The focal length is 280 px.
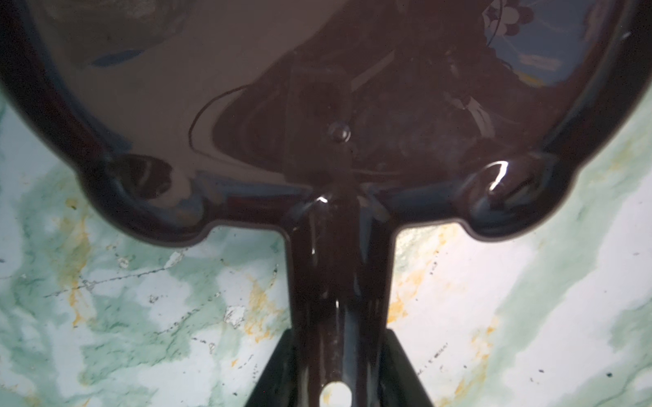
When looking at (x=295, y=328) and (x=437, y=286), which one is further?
(x=437, y=286)

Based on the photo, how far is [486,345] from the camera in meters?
0.130

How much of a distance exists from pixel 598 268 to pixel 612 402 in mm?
83

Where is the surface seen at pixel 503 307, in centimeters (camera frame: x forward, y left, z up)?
(12.1, -7.8, -4.2)

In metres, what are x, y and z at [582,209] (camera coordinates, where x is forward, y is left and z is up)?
(0.101, -0.097, -0.002)

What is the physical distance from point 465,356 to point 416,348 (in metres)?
0.024

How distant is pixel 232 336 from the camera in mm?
136

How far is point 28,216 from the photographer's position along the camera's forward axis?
0.382 feet

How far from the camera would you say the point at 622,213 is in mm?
100

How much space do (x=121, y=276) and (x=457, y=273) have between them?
144 millimetres

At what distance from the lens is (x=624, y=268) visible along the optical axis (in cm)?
11.0

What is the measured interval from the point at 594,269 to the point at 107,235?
0.201 meters

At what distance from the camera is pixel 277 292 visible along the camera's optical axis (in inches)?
4.90

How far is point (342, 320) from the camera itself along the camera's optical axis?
0.259 ft

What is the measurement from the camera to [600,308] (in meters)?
0.118

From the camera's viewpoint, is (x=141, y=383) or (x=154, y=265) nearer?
(x=154, y=265)

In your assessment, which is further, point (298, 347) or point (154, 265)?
point (154, 265)
